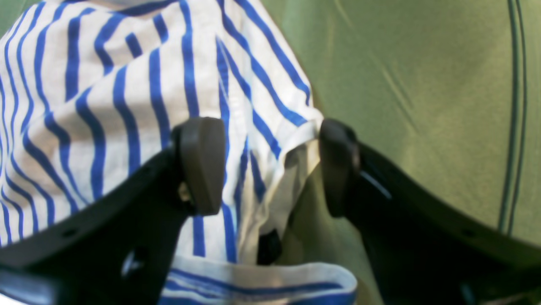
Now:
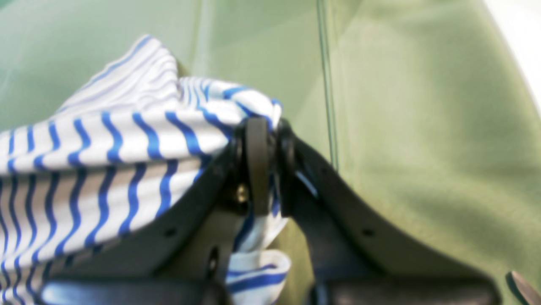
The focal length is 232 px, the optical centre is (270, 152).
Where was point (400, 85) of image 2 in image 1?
out of view
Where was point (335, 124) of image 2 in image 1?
[522, 126]
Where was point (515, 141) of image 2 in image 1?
out of view
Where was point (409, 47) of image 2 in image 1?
out of view
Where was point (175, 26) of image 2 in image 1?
out of view
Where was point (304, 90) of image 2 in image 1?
[479, 54]
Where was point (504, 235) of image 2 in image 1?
out of view
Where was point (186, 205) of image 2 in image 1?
on the gripper
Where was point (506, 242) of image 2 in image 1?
out of view
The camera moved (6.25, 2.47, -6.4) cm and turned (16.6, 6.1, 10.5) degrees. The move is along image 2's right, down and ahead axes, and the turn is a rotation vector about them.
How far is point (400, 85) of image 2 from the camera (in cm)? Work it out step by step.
Match in image 1: out of view, so can't triangulate
Depth ≈ 20.6 cm
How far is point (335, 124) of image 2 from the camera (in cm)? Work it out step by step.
Match in image 1: (522, 126)
Lens distortion: small
Corrected for the turn = (522, 126) rotated by (-16.6, -6.1, -10.5) degrees = (468, 154)
Parallax in x = 468 − 335 = 133 px
Pixels from centre = 468 − 270 = 198 px
Depth = (focal length × move right − pixels from centre × move ahead) / parallax = (232 × 6.25 − 198 × (-6.4)) / 133 = (1450 − (-1267.2)) / 133 = 2717.2 / 133 = 20.4 cm
